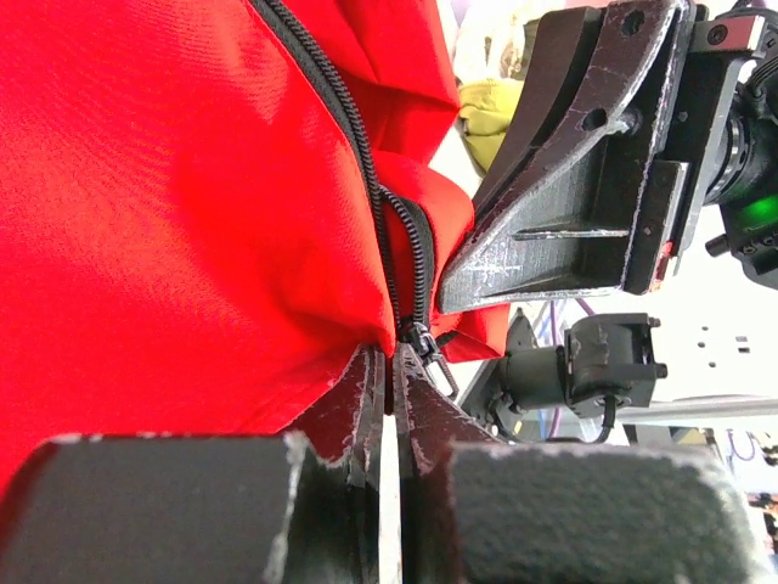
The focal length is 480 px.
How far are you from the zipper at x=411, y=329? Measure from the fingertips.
1.3 cm
